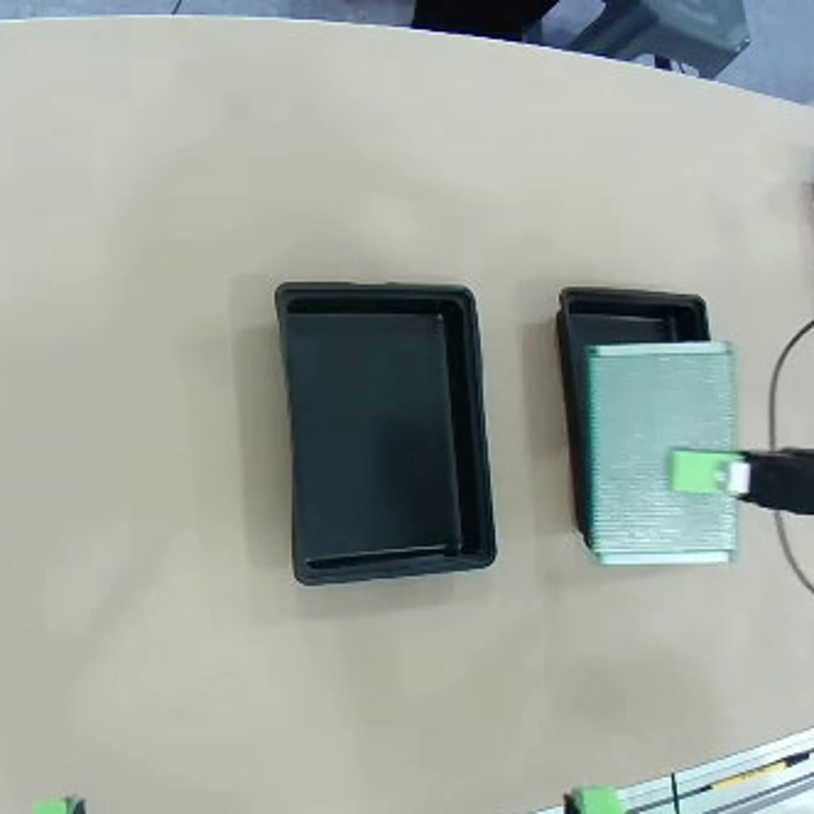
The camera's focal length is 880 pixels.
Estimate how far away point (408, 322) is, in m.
0.594
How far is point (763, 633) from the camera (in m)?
0.693
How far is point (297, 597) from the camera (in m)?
0.574
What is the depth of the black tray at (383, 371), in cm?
59.1
